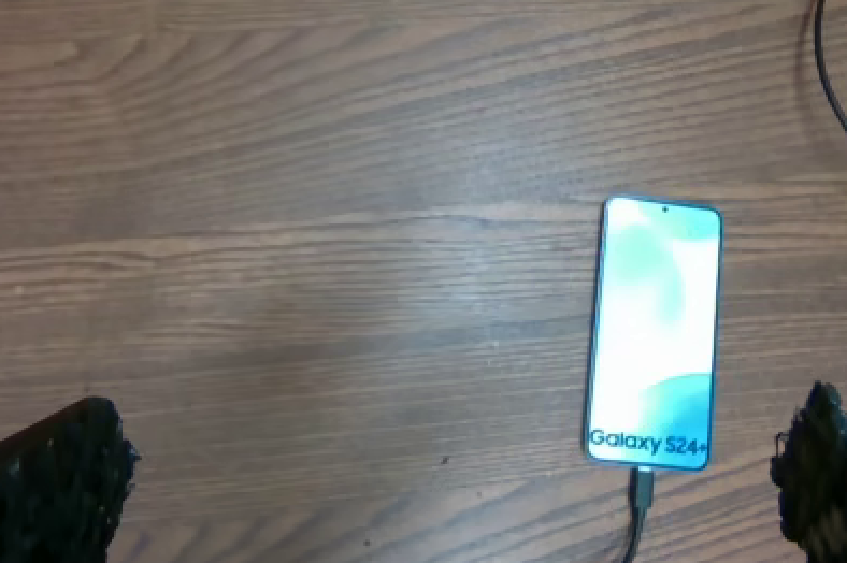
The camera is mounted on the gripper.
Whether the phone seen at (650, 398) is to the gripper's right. yes
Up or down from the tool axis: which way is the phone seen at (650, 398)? down
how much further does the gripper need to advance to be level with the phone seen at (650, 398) 24.7 cm
